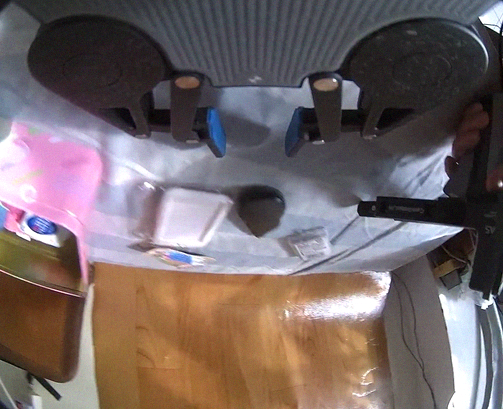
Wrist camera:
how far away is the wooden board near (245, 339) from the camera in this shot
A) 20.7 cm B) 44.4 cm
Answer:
B
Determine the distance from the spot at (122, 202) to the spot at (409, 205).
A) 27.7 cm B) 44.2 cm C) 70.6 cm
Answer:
A
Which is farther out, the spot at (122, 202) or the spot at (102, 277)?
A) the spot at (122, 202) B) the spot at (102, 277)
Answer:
B
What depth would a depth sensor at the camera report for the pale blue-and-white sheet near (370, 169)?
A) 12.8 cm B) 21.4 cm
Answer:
B
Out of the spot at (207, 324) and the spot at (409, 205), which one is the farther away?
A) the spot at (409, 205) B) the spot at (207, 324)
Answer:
B
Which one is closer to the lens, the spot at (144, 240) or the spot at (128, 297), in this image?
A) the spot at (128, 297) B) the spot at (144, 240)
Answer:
B
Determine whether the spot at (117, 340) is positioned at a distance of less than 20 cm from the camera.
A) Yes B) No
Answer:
B
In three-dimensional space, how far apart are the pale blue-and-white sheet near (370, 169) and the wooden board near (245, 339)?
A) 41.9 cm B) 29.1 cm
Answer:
A
